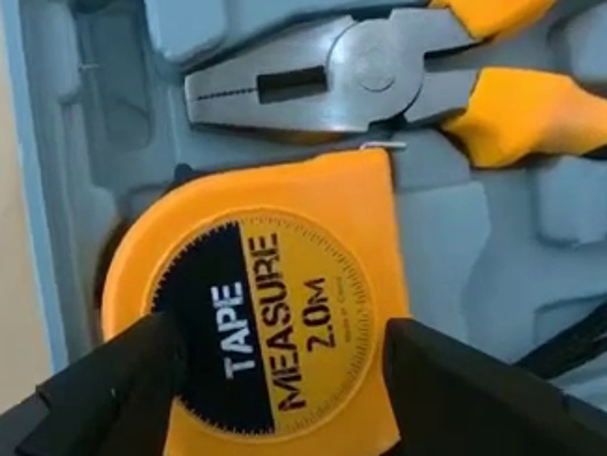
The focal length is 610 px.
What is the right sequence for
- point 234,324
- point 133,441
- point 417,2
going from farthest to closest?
1. point 417,2
2. point 234,324
3. point 133,441

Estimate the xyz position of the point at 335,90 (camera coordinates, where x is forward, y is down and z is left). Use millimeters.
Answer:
(121, -27, -6)

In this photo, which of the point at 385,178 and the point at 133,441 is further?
the point at 385,178

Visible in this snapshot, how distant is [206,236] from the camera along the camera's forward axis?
0.351ft

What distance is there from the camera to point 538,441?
6.7 cm

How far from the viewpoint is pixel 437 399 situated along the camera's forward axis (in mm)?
89

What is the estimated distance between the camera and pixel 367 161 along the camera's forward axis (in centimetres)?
11.5

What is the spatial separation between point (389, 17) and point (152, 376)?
0.084m

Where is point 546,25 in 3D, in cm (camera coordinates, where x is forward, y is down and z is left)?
(14.0, -4.5, -5.3)

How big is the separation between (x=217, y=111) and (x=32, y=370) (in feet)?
0.224

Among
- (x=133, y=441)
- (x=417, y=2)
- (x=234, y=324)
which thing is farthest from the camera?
(x=417, y=2)

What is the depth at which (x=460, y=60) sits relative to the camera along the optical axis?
0.132m

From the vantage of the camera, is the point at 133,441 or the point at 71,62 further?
the point at 71,62

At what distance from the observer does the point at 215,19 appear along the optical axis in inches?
4.55

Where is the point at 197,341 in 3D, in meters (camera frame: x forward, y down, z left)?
(0.105, 0.020, 0.019)

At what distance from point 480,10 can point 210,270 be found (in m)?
0.076

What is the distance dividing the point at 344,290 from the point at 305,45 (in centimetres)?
4.8

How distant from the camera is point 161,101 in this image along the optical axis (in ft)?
0.392

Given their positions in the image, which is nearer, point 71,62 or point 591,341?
point 71,62

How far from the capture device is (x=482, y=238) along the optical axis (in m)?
0.131

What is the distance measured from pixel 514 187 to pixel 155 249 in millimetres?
80

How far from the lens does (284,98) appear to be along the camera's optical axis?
12.1 centimetres
